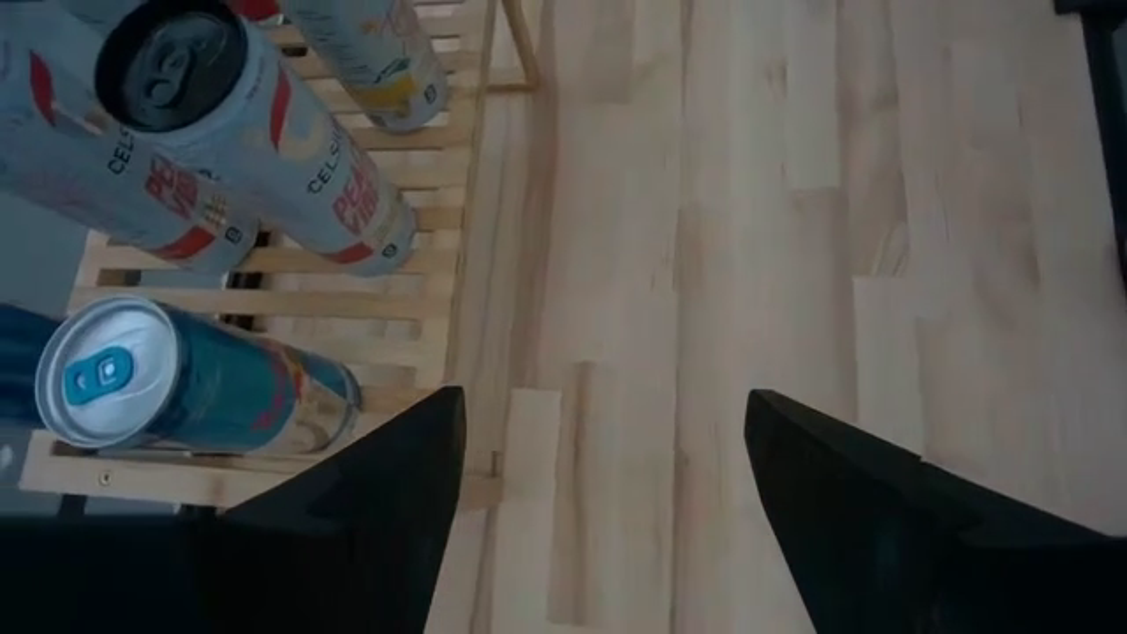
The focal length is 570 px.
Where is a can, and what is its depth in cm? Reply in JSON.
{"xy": [154, 375], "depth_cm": 18.0}
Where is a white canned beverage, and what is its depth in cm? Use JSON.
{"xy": [80, 166], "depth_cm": 23.4}
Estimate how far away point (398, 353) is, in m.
0.31
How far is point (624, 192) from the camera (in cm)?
49.9
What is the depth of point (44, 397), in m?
0.18
